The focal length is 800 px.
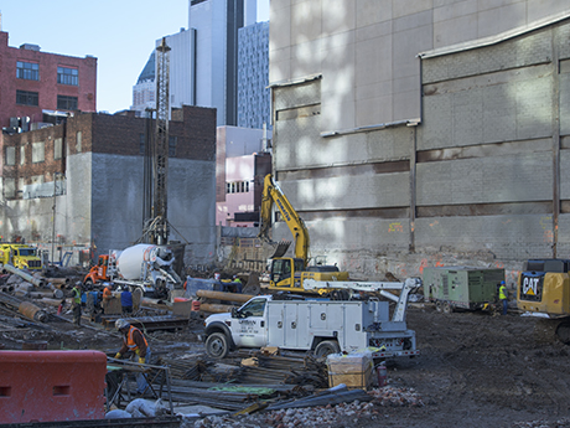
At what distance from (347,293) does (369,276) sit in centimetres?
2547

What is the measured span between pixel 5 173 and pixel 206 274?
27272 mm

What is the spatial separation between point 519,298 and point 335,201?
2392 centimetres

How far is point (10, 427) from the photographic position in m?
9.59

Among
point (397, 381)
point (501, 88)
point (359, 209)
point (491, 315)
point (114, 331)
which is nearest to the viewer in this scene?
point (397, 381)

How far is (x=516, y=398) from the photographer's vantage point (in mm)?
14355

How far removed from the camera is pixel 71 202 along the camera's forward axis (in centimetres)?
6282

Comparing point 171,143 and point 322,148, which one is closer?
point 322,148

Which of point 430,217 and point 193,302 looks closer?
point 193,302

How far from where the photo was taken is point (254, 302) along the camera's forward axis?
1861 cm

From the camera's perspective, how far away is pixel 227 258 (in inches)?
2398

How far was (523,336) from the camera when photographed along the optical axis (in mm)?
25078

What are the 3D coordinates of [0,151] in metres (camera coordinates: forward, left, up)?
(72.17, 25.79, 5.64)

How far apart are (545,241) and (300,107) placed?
1839 cm

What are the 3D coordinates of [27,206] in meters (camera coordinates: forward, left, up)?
(69.20, 22.29, 0.67)

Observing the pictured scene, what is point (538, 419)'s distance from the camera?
12.5 meters

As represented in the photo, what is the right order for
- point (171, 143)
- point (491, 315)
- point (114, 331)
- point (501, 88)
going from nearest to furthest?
point (114, 331) → point (491, 315) → point (501, 88) → point (171, 143)

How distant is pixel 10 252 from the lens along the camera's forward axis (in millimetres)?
46839

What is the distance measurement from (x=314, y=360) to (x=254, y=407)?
3647 mm

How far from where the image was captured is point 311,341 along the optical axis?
56.9ft

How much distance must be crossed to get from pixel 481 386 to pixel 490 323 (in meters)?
13.9

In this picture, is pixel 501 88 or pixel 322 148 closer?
pixel 501 88

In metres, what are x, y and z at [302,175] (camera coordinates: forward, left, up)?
(48.39, -1.09, 2.35)
